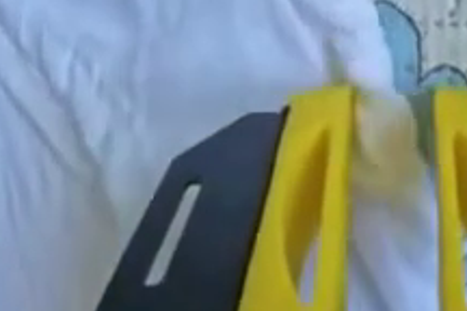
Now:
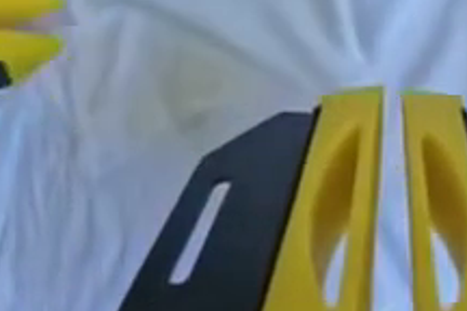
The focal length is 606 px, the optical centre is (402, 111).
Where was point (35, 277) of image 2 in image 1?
out of view
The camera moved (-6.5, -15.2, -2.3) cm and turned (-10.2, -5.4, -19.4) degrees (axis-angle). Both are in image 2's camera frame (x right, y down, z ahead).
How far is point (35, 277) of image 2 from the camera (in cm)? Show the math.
Same point in image 1: out of view, so can't triangulate
Depth by eye ≈ 33.7 cm
